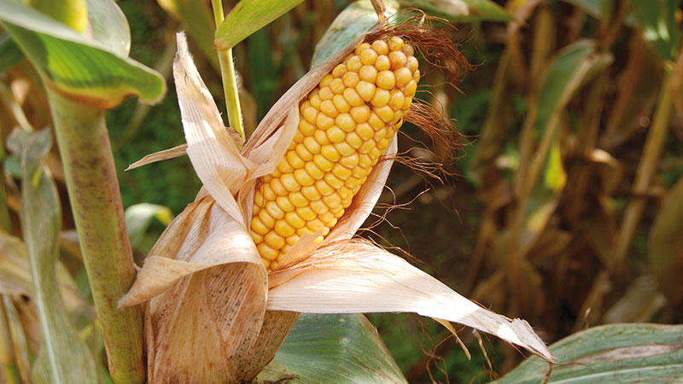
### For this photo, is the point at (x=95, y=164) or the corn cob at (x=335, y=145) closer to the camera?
the point at (x=95, y=164)

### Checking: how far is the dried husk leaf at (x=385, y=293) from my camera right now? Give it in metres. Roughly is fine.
0.44 m

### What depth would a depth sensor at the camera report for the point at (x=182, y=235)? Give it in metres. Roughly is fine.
0.46 m

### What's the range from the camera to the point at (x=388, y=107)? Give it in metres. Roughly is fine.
0.43 m

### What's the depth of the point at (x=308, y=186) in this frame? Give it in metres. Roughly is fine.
0.45 m

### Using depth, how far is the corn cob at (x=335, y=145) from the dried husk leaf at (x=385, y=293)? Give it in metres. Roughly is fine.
0.09 m

